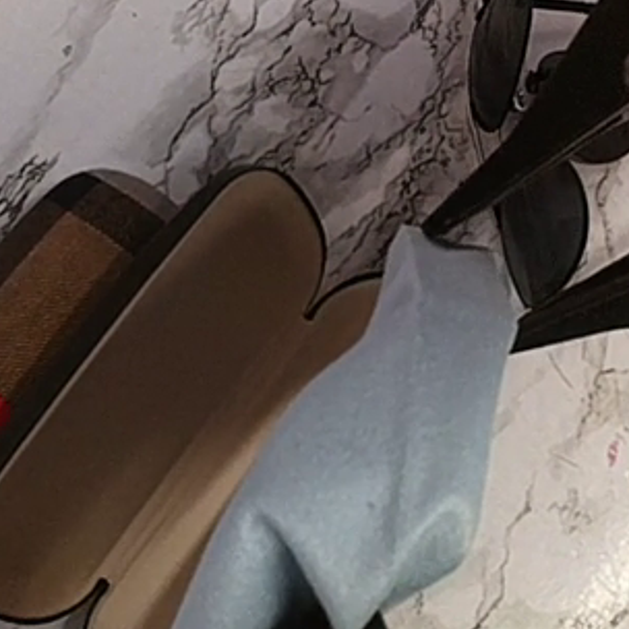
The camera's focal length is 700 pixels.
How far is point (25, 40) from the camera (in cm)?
28.3
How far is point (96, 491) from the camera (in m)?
0.189
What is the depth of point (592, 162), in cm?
27.3
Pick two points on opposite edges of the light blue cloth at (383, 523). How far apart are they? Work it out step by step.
True span ≈ 2.9 cm
Edges: (264, 451), (454, 566)
Span in pixels = sqrt((454 - 264)^2 + (566 - 451)^2) = 222 px
